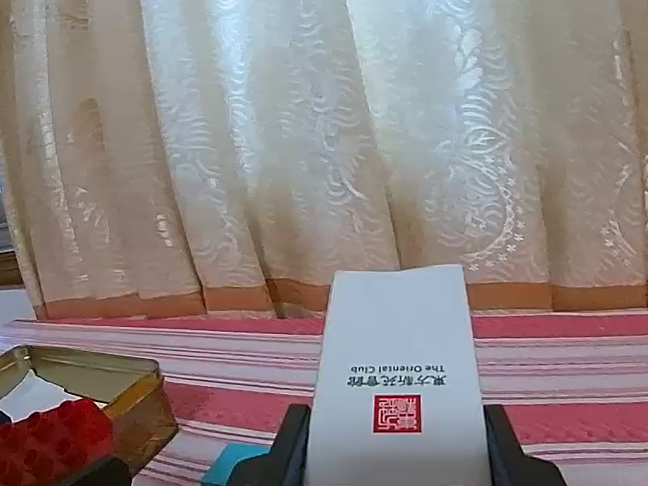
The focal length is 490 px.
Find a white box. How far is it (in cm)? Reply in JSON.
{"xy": [402, 464], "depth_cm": 10.0}
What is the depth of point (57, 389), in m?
0.36
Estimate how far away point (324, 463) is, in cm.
10.1
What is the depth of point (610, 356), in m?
0.39
